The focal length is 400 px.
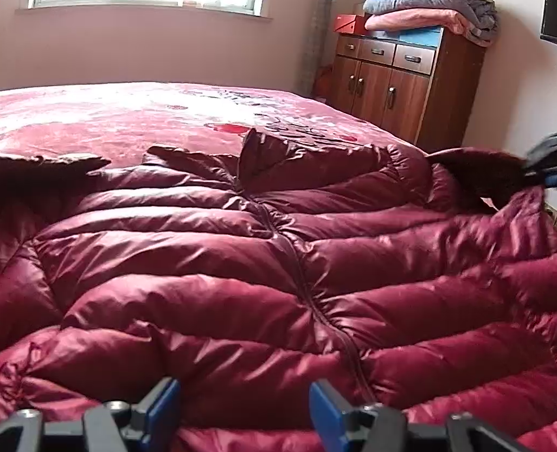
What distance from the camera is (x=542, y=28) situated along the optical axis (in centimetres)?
120.7

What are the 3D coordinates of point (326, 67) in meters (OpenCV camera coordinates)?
(0.299, -0.964, 2.291)

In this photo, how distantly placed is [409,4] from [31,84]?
1928 mm

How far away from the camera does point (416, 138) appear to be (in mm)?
1691

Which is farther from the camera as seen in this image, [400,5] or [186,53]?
[186,53]

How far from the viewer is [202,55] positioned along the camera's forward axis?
7.073ft

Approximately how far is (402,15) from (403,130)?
21.56 inches

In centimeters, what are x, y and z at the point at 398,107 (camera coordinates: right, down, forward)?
(56.2, -56.7, 177.6)

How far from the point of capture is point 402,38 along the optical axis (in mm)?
1710

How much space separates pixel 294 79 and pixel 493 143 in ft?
4.23

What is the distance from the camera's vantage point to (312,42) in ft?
7.47

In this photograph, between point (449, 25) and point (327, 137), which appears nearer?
point (327, 137)

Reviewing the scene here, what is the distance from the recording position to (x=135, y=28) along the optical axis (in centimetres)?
194.5

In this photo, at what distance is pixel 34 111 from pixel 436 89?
151.5 cm

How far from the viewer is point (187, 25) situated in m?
2.05

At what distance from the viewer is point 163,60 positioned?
2085 millimetres

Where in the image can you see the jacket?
(303, 266)
